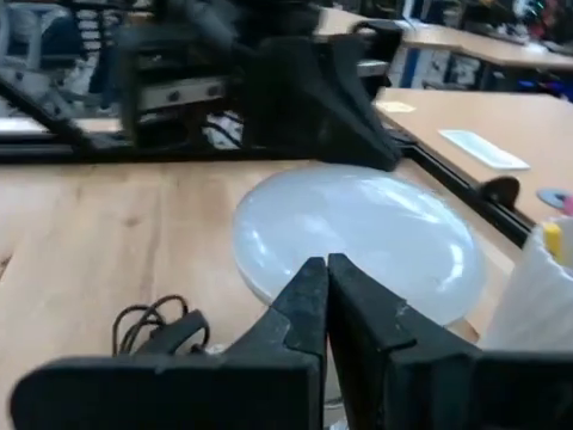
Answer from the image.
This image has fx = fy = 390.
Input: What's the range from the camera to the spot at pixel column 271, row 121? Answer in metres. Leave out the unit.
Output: 0.199
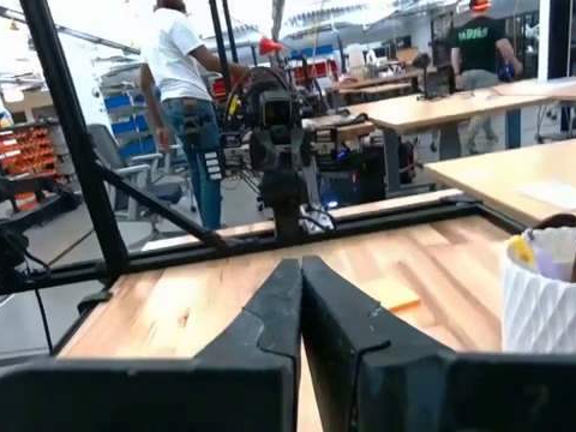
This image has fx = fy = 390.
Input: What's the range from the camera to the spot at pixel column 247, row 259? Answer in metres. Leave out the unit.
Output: 0.741
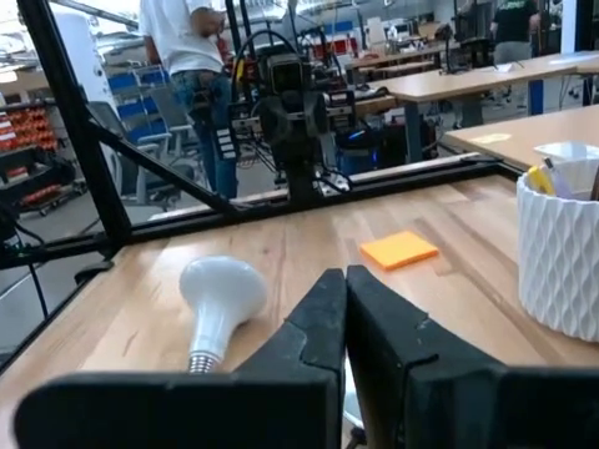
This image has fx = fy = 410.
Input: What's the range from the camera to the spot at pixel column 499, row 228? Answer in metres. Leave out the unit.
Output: 0.521
